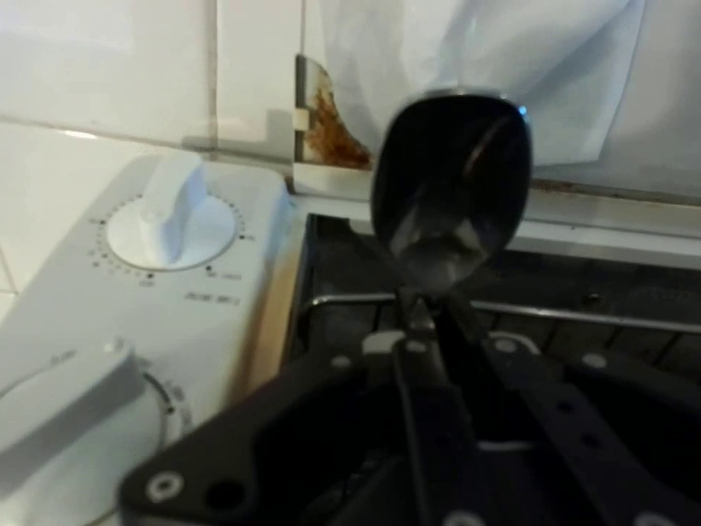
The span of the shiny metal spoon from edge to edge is 4.3 cm.
